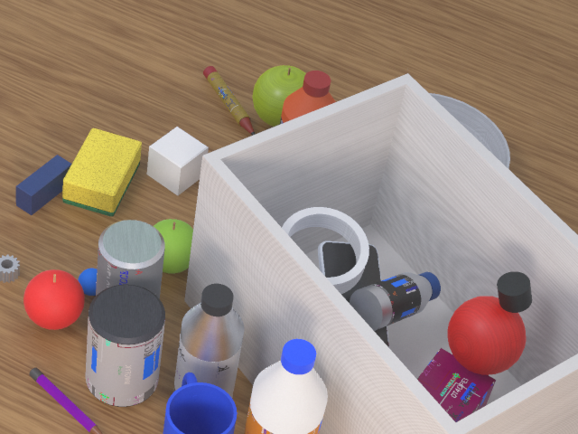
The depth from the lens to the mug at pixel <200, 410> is 1.36 m.
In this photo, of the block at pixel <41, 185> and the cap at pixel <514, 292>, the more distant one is the block.
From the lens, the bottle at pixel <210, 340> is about 1.35 m away.
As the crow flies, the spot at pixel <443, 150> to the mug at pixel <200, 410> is 0.37 m.
